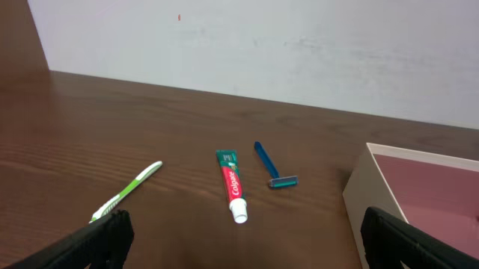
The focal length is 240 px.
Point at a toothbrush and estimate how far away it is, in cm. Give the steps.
Position in the image: (126, 191)
Opposite edges: (89, 223), (160, 161)
Size in the image = √((160 - 89)² + (223 - 161)²) = 94 px
Physical size ≈ 11.8 cm
Depth = focal length · physical size / size in the image = 240 · 11.8 / 94 = 30.1 cm
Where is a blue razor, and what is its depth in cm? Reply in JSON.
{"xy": [271, 165], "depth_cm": 38.2}
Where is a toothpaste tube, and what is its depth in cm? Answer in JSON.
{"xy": [232, 185], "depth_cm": 32.6}
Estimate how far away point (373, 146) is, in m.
0.308
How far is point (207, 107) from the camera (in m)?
0.553
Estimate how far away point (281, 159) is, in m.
0.416
